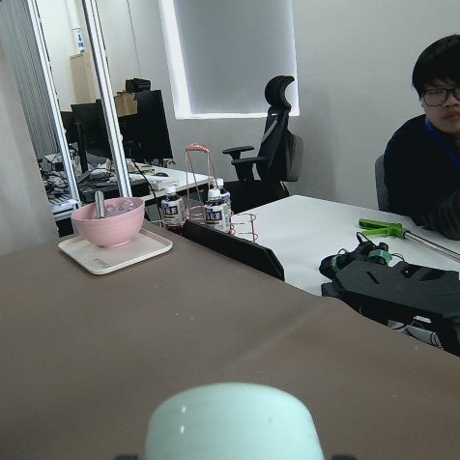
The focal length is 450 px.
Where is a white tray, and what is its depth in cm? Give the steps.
Position in the image: (100, 260)
Opposite edges: (72, 257), (171, 246)
Span in the image = sqrt((171 - 72)^2 + (257 - 246)^2) = 100 px
Physical span: about 26.2 cm
Distance from the camera = focal length * physical span / span in the image = 450 * 26.2 / 100 = 117.9 cm
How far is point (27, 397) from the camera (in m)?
0.637
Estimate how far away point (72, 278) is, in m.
1.029
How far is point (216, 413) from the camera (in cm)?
13.6
